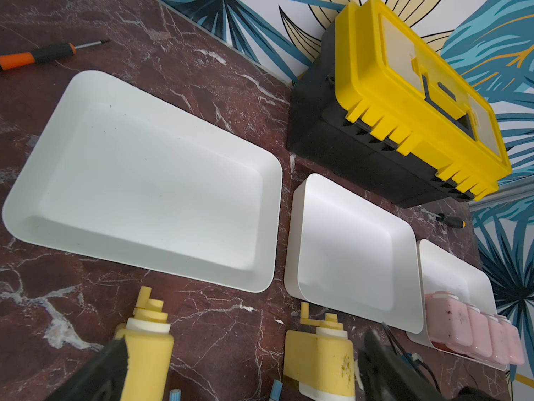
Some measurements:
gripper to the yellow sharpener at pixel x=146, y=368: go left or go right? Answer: I'm going with left.
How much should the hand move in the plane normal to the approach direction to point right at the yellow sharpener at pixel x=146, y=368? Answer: The gripper should go 7.1 cm to the left and 8.8 cm down.
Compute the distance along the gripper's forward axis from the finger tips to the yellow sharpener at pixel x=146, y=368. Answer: 4.7 cm or so.
